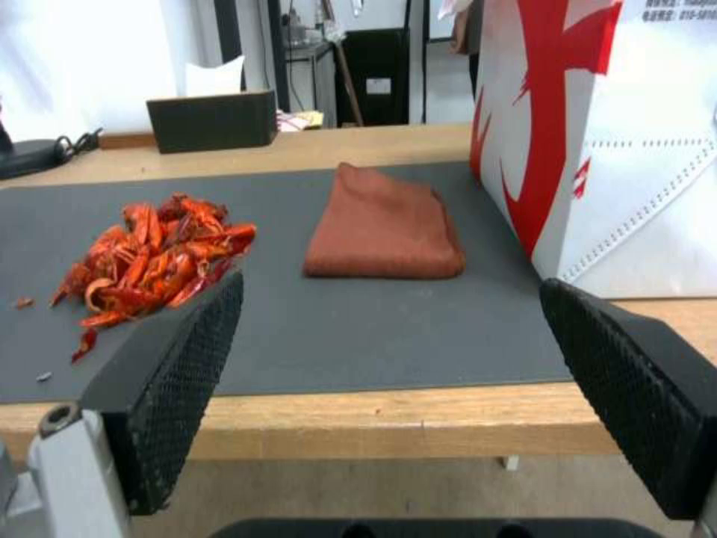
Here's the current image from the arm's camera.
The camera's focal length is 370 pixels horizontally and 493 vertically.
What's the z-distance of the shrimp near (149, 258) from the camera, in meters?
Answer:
~0.347 m
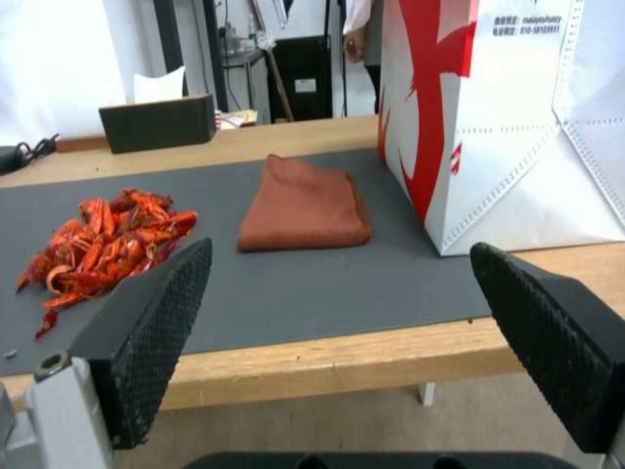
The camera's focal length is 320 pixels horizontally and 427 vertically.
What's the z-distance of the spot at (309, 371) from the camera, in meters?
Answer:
~0.238 m
